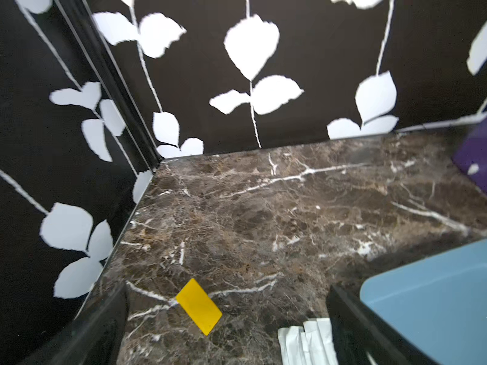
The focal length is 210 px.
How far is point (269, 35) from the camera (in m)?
0.375
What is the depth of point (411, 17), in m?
0.336
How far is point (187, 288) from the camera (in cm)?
25.0
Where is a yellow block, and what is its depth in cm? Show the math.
Pixel: (202, 309)
Endpoints: (183, 287), (214, 325)
Apparent span = sqrt((214 - 183)^2 + (325 - 287)^2) = 49 px
Actual span: about 5.8 cm
Depth = focal length * actual span / apparent span = 210 * 5.8 / 49 = 24.9 cm
